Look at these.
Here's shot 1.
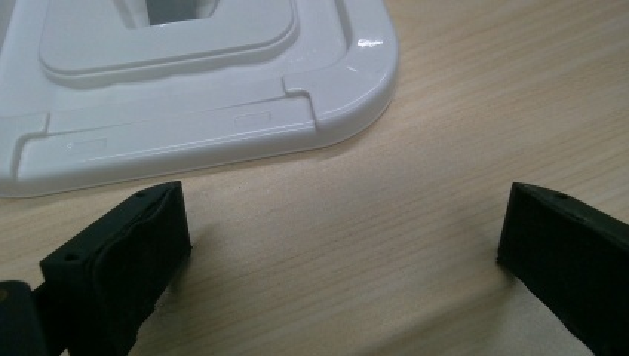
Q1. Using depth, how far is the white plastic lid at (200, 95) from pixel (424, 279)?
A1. 9.6 cm

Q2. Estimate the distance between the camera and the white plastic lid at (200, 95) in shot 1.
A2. 11.5 cm

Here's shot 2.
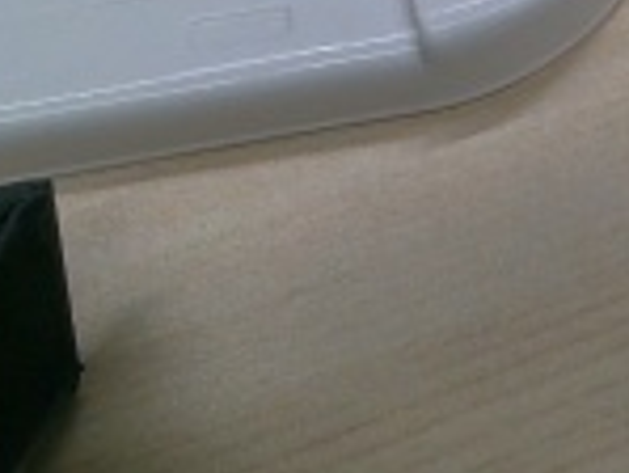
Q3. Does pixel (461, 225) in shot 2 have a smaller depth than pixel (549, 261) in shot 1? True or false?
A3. false

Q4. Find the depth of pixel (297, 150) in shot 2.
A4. 11.2 cm

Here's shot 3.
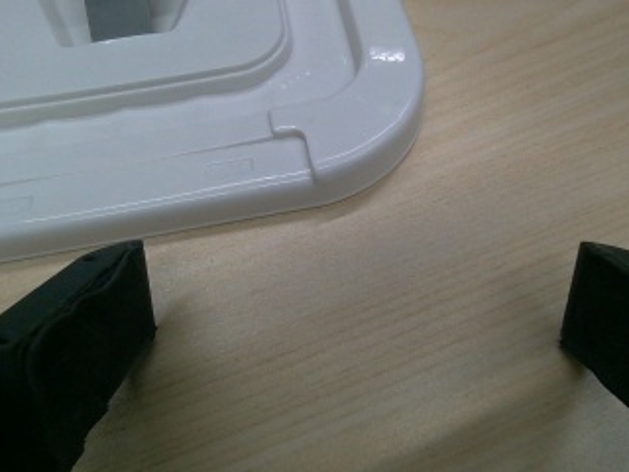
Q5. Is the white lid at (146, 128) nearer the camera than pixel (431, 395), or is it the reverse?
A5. pixel (431, 395)

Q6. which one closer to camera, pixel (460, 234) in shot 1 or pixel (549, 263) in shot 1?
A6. pixel (549, 263) in shot 1

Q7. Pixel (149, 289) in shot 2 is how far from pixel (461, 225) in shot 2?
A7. 3.6 cm

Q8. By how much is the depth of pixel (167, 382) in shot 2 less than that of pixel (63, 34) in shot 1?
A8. 2.0 cm

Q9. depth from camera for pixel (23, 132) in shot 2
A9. 10.8 cm

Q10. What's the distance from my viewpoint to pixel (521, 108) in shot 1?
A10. 12.2 cm

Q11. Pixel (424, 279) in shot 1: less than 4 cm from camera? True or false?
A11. false

